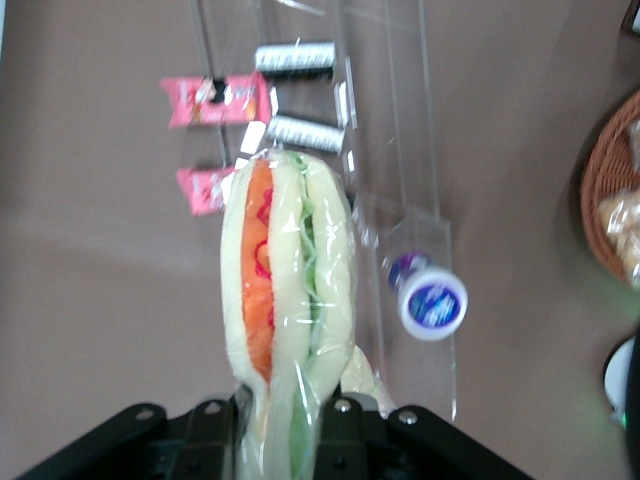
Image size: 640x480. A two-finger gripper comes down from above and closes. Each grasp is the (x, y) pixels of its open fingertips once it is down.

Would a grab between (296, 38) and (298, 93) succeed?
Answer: Yes

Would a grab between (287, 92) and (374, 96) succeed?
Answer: No

